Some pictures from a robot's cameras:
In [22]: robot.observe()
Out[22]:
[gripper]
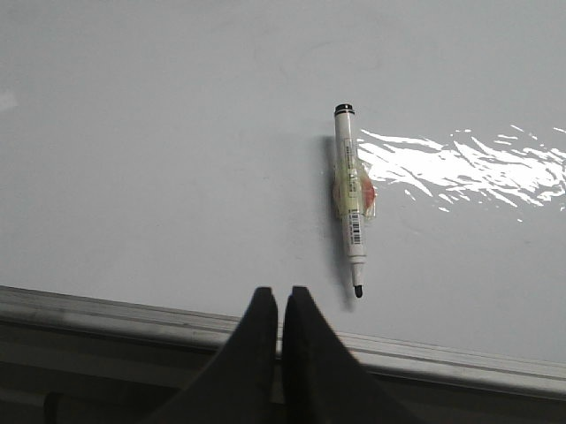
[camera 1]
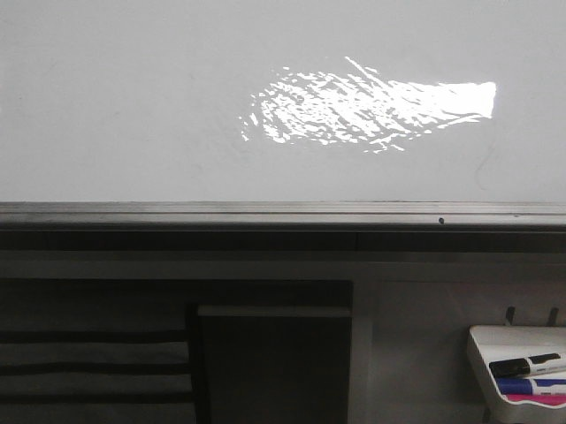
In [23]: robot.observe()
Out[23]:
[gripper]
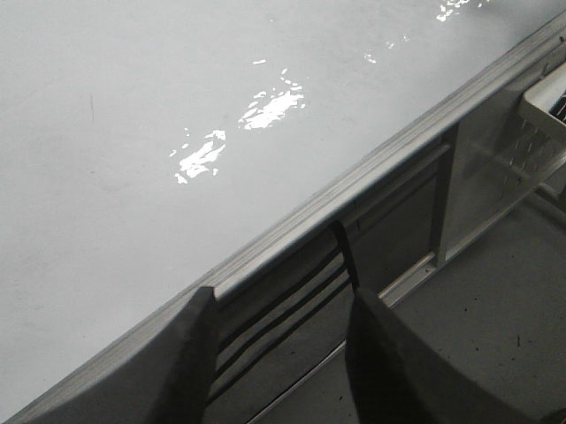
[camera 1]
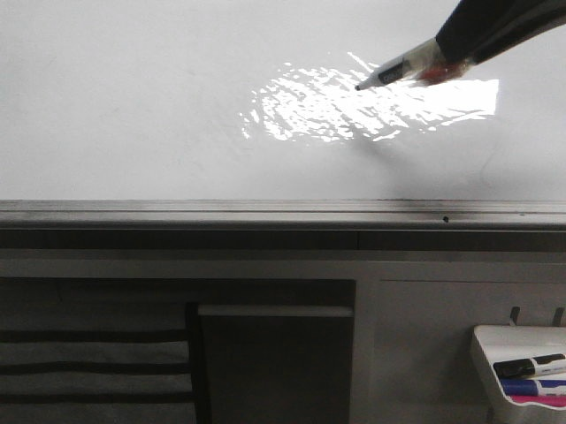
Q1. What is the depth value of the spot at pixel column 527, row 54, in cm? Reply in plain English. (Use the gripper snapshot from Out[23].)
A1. It's about 33.9 centimetres away.

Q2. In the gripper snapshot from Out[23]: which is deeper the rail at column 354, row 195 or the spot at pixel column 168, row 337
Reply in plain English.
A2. The rail at column 354, row 195 lies farther out.

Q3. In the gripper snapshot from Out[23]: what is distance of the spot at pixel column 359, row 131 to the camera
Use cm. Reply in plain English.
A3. I'd say 30.9 centimetres.

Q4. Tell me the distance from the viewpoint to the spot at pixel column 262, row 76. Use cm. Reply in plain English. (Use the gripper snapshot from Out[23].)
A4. 28.4 centimetres from the camera.

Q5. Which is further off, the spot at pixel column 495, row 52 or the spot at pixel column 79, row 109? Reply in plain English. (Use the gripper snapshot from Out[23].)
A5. It's the spot at pixel column 495, row 52.

